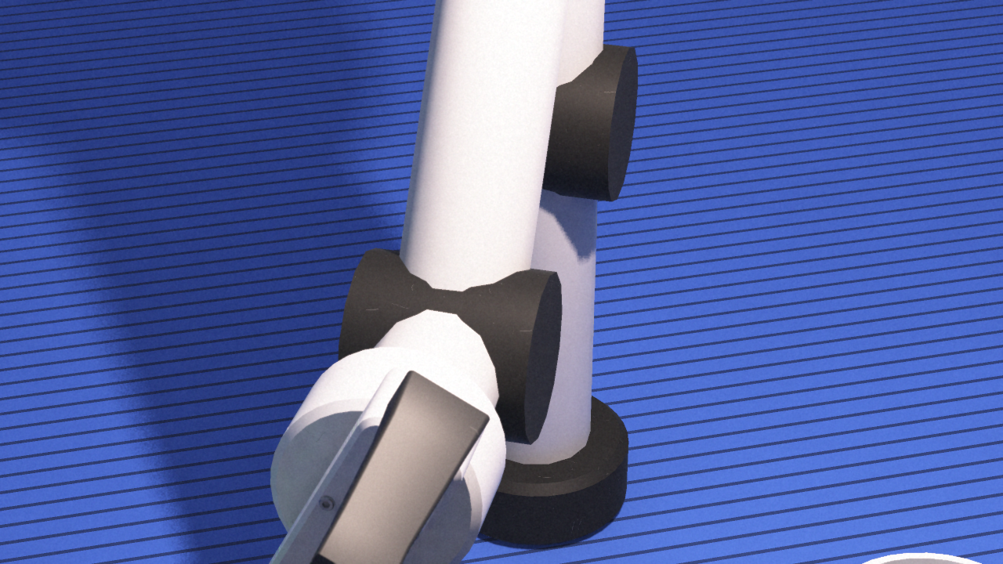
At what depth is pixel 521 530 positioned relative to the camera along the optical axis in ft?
3.366

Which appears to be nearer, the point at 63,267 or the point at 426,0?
the point at 63,267

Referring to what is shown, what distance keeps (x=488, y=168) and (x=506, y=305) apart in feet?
0.166

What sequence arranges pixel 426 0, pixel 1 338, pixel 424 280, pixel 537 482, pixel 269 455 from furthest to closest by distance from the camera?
pixel 426 0 → pixel 1 338 → pixel 269 455 → pixel 537 482 → pixel 424 280

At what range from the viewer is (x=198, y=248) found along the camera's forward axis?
124.3 cm

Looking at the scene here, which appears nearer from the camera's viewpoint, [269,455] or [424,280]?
[424,280]

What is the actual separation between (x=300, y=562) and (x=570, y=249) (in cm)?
27.2

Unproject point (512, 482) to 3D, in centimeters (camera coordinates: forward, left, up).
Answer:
(101.7, -0.5, -8.8)

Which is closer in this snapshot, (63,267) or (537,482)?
(537,482)

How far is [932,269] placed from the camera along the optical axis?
1.229 metres

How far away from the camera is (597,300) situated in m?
1.202

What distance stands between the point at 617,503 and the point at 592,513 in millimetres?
19

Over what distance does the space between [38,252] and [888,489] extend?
1.552ft

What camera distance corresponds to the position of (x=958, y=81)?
1408 mm

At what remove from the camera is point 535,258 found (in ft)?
3.179

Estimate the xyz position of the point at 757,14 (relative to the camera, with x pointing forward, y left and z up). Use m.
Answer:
(1.482, -0.164, 0.172)

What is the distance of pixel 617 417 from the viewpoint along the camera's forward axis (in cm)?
106.0

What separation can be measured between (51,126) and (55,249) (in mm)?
137

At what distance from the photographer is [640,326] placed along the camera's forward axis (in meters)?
1.182

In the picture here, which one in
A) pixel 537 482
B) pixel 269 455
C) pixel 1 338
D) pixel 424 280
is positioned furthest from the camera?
pixel 1 338

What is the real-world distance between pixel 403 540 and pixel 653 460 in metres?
0.443

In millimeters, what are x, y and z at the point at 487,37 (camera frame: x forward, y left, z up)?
(839, 5, 89)

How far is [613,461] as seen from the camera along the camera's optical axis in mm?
1033
